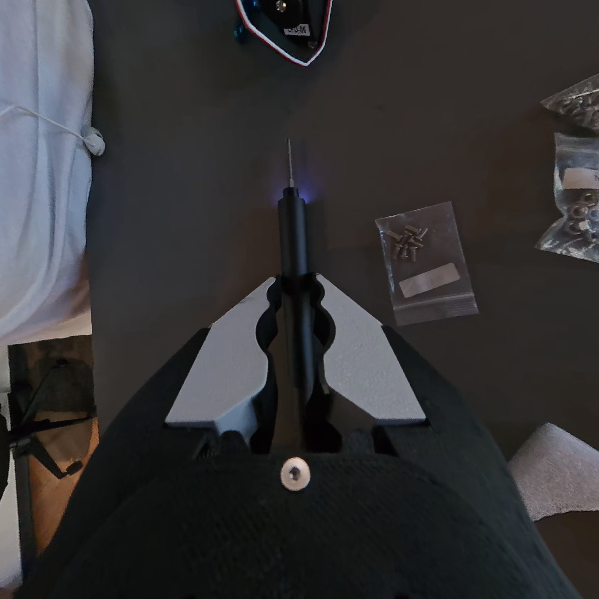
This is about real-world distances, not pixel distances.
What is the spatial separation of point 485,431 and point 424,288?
0.092m

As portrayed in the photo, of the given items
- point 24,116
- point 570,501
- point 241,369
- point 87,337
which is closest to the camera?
point 241,369

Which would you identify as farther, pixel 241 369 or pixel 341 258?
pixel 341 258

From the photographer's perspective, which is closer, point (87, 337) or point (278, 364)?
point (278, 364)

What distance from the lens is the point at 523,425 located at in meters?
0.130

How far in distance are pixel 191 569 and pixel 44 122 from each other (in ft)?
0.802

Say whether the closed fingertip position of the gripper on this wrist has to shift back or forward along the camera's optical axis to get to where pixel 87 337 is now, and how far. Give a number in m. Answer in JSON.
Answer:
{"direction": "forward", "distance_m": 1.262}

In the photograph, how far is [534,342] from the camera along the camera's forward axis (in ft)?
0.422

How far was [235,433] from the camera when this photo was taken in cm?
6.0

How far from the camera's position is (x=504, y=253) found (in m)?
0.132

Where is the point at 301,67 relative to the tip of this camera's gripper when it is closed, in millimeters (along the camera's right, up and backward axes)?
(3, 132, -4)

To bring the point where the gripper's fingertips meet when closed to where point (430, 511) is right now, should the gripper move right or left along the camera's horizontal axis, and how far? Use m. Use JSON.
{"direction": "right", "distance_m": 0.025}

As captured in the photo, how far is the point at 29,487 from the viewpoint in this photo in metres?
1.599

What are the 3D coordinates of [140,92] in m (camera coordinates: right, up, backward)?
(-0.117, 0.152, -0.185)

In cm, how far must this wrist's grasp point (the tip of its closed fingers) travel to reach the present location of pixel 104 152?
18.2

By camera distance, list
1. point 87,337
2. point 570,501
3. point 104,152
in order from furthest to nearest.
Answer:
point 87,337, point 104,152, point 570,501

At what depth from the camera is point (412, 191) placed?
14.3cm

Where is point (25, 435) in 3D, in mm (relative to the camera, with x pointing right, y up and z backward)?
(-1444, -718, -1324)

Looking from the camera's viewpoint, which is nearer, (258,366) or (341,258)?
(258,366)

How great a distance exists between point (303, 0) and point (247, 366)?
17.1 centimetres

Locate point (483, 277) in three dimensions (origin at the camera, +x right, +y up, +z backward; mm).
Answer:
(98, 12, -134)

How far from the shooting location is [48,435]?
59.68 inches

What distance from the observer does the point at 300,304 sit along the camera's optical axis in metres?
0.146

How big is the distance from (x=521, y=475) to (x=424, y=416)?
109 mm

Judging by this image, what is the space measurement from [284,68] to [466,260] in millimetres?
163

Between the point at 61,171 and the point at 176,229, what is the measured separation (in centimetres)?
8.3

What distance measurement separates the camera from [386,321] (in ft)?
0.477
